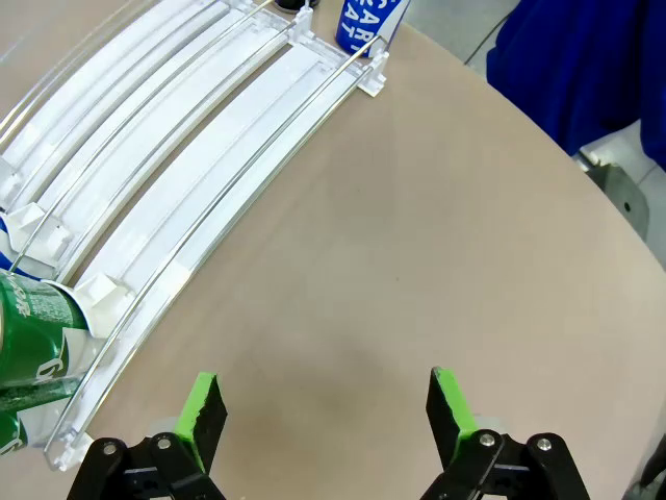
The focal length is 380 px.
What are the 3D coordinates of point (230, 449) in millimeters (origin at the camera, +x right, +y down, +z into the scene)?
(-69, 127, 225)

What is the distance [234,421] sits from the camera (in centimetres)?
23.0

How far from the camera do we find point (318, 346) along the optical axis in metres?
0.249

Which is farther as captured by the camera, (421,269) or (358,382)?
(421,269)

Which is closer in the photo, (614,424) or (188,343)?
(188,343)

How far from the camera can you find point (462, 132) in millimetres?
305

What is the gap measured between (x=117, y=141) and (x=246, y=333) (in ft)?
0.577

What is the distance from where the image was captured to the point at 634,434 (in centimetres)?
28.3

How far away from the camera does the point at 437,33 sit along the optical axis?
1.497 meters

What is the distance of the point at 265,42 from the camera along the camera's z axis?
28.4 centimetres

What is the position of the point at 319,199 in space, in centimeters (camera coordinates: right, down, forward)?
(-1.0, -4.3, 27.0)

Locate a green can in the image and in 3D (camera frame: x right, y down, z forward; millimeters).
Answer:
(31, 333), at (-126, 31, 119)

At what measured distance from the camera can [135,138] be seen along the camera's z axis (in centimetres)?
24.9

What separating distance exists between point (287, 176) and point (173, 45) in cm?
16.3

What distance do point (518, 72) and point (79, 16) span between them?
66.9 cm

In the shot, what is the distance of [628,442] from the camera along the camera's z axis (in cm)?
28.0

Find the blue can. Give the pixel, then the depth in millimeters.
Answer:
(364,21), 260 millimeters

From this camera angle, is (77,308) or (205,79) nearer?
(77,308)

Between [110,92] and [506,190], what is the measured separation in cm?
34.5
